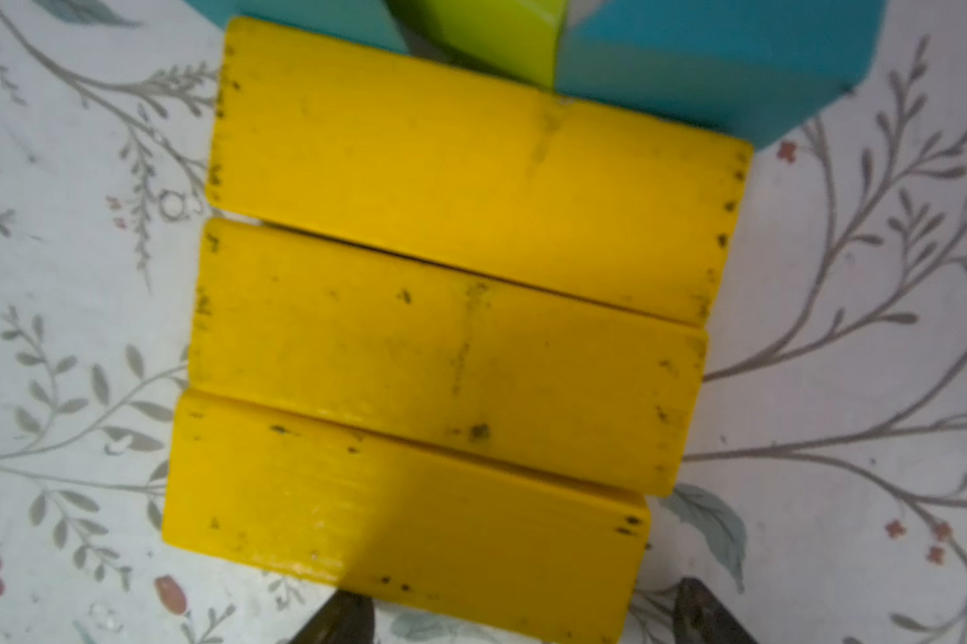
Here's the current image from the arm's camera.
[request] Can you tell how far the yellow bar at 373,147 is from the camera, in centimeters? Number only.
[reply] 7.5
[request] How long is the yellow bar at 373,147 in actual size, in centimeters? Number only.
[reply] 8.9
